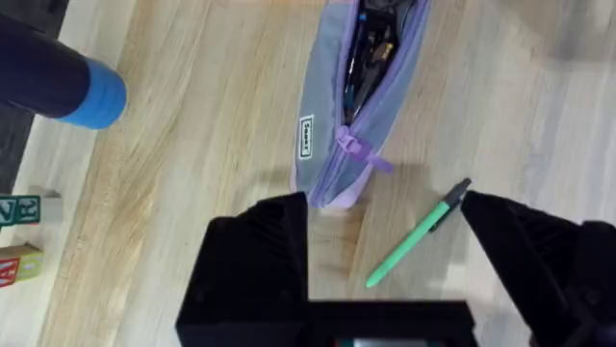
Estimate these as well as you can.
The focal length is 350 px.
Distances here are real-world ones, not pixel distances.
pixel x=218, y=187 / pixel x=330, y=120 distance: 165 mm.
lens-to-pixel x=514, y=159 distance: 348 mm.
pixel x=346, y=268 z distance from camera: 361 mm.
estimated depth of pixel x=428, y=175: 357 mm.
lens-to-pixel x=330, y=120 distance: 282 mm.
pixel x=253, y=133 observed depth: 384 mm.
depth of pixel x=218, y=187: 385 mm.
pixel x=428, y=175 → pixel x=514, y=159 length: 84 mm.
